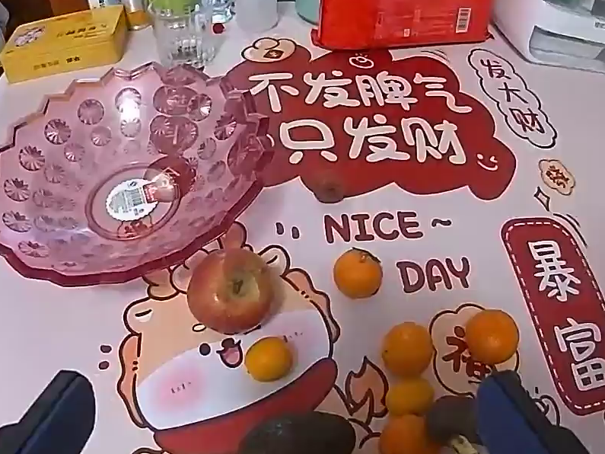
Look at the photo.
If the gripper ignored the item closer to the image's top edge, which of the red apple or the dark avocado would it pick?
the dark avocado
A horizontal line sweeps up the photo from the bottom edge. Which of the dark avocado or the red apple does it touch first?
the dark avocado
